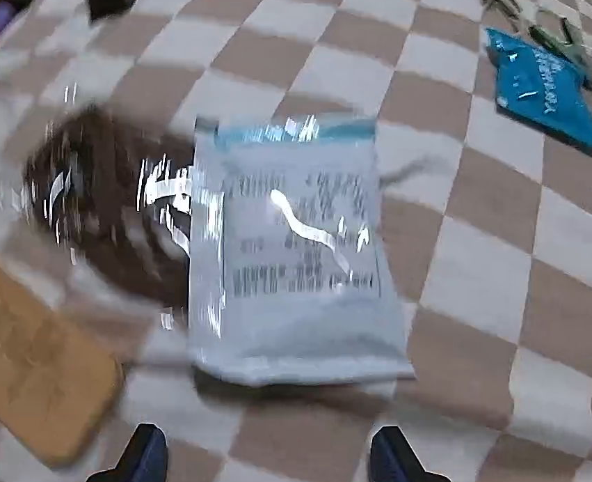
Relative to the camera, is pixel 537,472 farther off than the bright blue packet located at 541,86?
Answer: no
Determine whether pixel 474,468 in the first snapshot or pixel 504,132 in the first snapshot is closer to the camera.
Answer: pixel 474,468 in the first snapshot
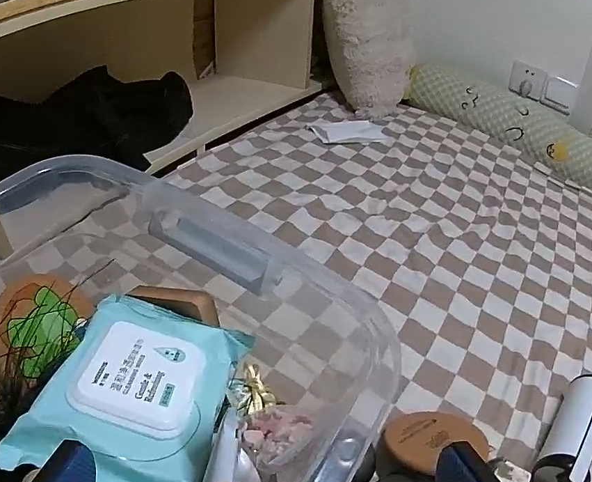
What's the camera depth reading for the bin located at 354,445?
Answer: around 15.8 centimeters
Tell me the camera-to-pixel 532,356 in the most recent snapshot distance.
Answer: around 45.1 centimeters
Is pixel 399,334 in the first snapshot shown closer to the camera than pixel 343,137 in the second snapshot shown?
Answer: yes
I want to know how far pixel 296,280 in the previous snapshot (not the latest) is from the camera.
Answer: around 13.2 centimeters
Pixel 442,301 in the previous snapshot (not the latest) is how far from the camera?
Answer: around 14.3 centimeters
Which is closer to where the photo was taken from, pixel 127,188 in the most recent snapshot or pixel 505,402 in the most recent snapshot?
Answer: pixel 127,188 in the most recent snapshot
